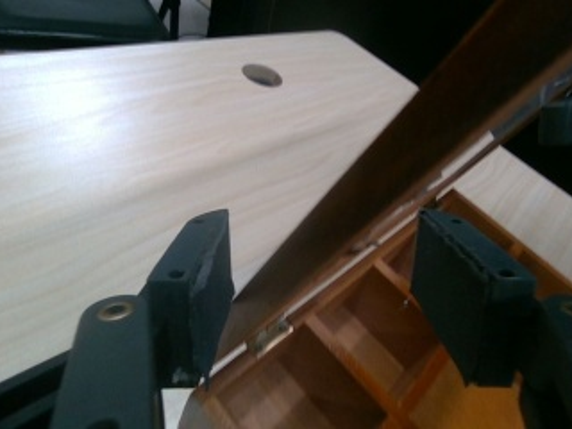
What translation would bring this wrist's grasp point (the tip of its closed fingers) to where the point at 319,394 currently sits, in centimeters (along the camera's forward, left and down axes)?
(9.5, -0.8, 8.9)

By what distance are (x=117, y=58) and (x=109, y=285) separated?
0.263 meters

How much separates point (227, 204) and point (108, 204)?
8.4 cm

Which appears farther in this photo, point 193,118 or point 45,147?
point 193,118

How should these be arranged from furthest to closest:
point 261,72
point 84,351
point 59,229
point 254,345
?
point 261,72 > point 59,229 > point 254,345 > point 84,351

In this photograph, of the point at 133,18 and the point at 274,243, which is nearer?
the point at 274,243

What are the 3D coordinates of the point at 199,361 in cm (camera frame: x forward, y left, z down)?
(7.5, 1.7, 2.9)

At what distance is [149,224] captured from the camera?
0.869 feet

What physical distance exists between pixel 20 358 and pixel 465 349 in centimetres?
20.4

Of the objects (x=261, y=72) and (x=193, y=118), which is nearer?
(x=193, y=118)

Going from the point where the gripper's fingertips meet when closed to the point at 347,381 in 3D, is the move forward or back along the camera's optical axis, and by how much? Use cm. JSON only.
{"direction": "forward", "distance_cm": 7.3}

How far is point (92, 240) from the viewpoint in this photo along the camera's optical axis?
24.3 cm

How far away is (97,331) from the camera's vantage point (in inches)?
2.38

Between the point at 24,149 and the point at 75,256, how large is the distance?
102mm

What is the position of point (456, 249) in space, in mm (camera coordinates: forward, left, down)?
(76, -34, 7)

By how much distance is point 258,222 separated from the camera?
29.7 centimetres

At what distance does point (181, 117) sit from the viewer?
0.355 meters

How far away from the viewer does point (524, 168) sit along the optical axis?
519 mm

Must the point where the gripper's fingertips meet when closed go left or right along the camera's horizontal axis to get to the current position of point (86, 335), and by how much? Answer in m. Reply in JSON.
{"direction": "left", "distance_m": 0.040}

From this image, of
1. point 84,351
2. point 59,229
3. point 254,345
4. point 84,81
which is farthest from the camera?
point 84,81

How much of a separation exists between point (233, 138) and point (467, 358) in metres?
0.311

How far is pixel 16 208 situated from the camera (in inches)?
9.48

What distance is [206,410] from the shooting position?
0.151 meters

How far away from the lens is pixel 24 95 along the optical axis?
0.309 metres

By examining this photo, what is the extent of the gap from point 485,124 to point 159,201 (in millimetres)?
250

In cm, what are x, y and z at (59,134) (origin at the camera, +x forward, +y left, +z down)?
(29.4, 17.2, -6.1)

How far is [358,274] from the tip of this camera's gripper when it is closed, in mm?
119
